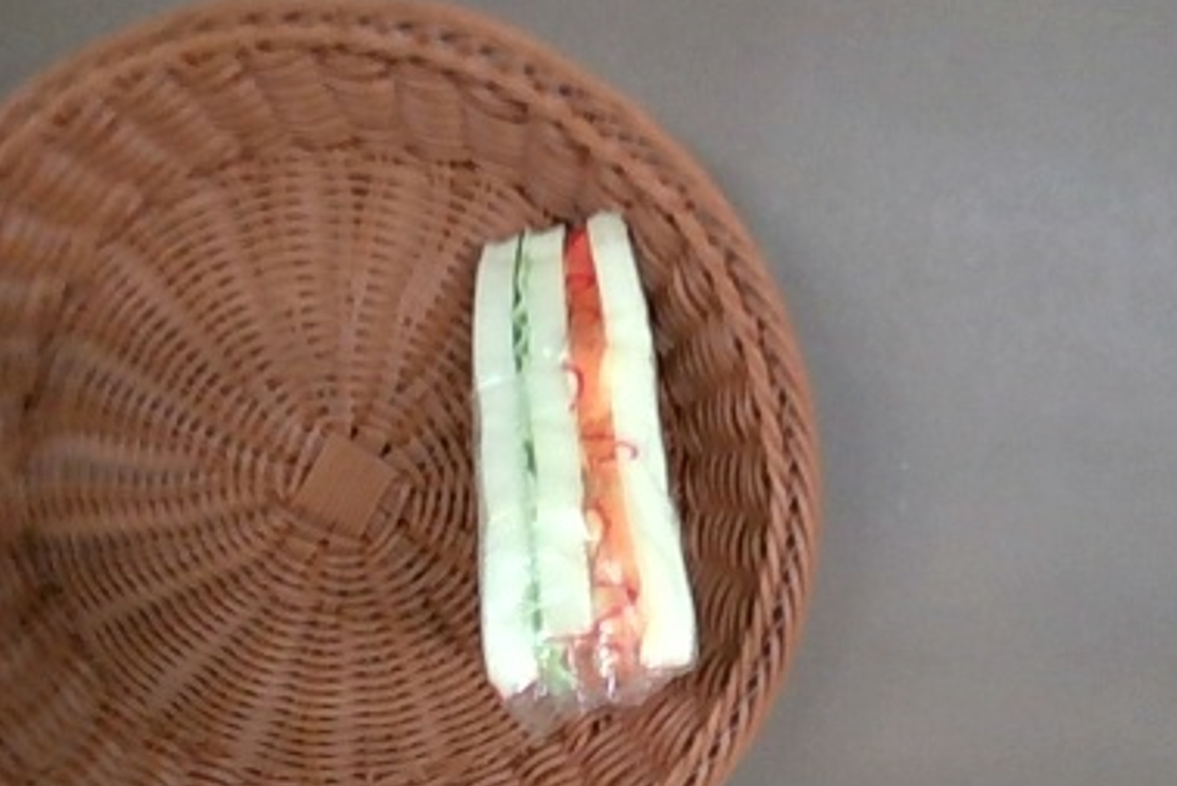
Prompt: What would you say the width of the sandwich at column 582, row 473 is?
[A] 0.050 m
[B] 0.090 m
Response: [A] 0.050 m

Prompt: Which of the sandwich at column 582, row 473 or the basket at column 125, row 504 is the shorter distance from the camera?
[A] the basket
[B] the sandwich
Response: [B] the sandwich

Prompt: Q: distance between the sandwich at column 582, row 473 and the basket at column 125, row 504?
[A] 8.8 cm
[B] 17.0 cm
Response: [B] 17.0 cm

